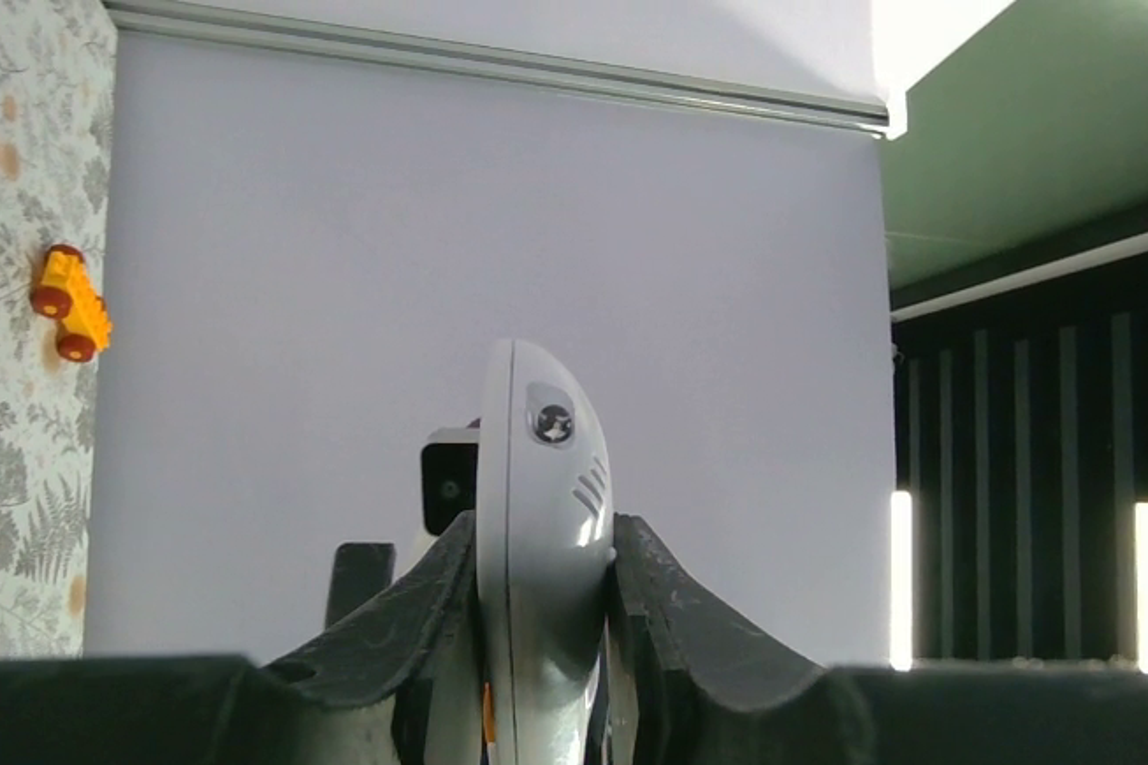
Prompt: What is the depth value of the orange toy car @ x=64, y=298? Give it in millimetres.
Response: The orange toy car @ x=64, y=298 sits 622 mm from the camera.

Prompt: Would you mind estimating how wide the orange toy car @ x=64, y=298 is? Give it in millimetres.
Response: To grasp the orange toy car @ x=64, y=298, the gripper must open about 46 mm.

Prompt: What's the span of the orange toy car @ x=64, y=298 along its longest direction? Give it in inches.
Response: The real-world length of the orange toy car @ x=64, y=298 comes to approximately 4 in.

